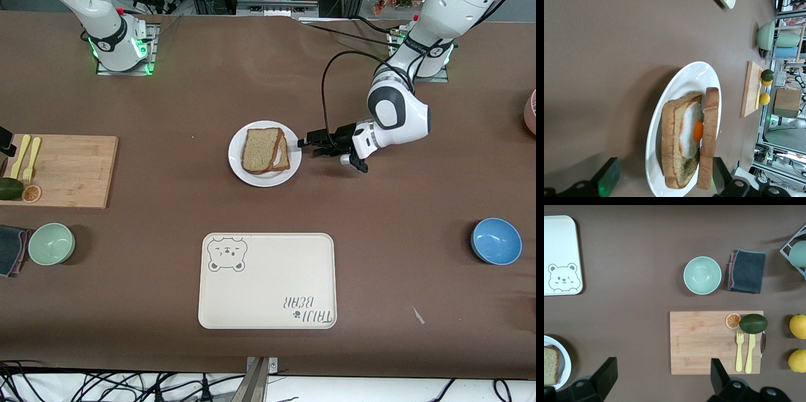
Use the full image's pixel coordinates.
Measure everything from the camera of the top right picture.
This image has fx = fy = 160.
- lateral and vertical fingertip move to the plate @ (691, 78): right: 0.034 metres, up: 0.088 metres
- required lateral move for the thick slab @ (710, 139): right
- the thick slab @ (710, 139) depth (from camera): 0.209 metres
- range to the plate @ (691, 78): 0.249 metres
